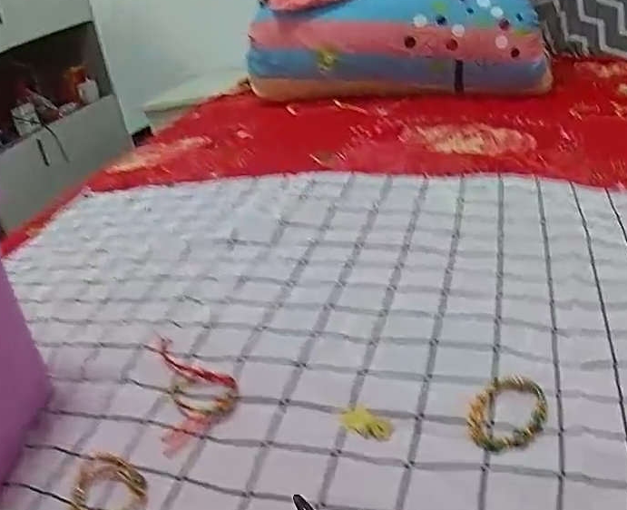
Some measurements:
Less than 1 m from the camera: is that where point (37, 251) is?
yes
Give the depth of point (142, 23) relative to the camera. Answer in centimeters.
roughly 218.3 cm
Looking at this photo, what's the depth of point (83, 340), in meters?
roughly 0.479 m
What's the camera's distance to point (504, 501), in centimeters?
roughly 27.9 cm
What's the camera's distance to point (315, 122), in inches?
roughly 41.7 in
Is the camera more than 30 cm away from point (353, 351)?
yes
